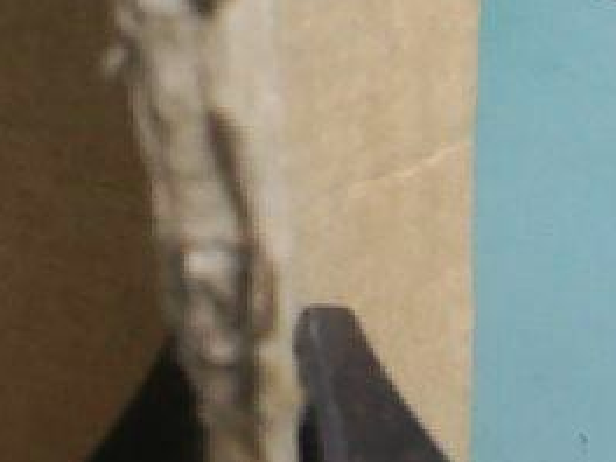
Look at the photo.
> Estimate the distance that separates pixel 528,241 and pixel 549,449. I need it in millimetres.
86 mm.
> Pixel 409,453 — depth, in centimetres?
9.3 cm.
